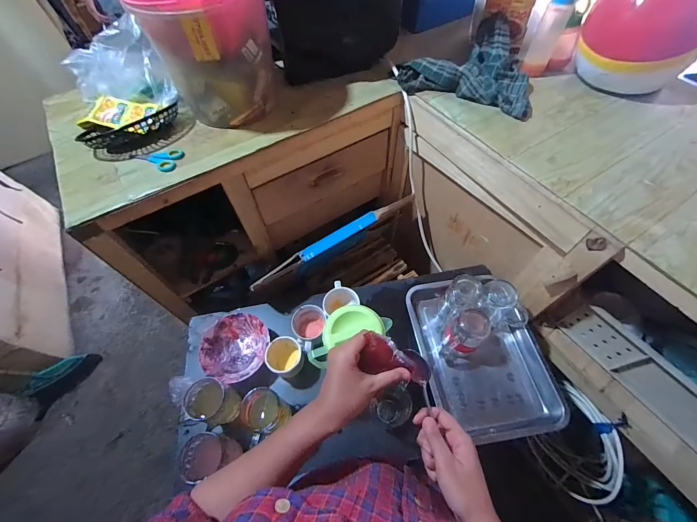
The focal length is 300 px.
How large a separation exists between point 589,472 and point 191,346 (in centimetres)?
115.2

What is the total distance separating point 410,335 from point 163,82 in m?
0.795

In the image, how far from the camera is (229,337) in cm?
72.9

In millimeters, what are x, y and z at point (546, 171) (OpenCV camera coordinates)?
(386, -175, 595)

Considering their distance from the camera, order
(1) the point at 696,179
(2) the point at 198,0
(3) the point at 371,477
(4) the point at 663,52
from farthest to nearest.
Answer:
(4) the point at 663,52, (1) the point at 696,179, (2) the point at 198,0, (3) the point at 371,477

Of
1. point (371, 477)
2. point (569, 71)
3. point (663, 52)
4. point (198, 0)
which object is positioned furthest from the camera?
point (569, 71)

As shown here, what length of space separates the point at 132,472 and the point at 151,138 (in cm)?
151.1

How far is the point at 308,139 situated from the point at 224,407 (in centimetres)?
60.2

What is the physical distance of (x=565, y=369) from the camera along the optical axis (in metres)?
0.757

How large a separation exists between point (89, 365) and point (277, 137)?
1.675m

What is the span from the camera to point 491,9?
75.0 cm

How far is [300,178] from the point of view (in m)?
0.775

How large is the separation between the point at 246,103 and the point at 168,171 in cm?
22.6

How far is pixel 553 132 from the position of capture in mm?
652

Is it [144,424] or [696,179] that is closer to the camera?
[696,179]

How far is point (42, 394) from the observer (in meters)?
1.436

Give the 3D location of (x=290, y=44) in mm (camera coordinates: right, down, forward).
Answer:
(-137, -511, 718)

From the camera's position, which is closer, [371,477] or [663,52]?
[371,477]

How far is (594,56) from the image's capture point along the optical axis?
2.328 ft

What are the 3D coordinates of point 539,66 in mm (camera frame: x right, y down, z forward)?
(481, -490, 767)

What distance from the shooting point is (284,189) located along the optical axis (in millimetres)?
775

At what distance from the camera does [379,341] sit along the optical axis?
38.7 cm

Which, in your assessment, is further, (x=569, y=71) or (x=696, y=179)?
(x=569, y=71)
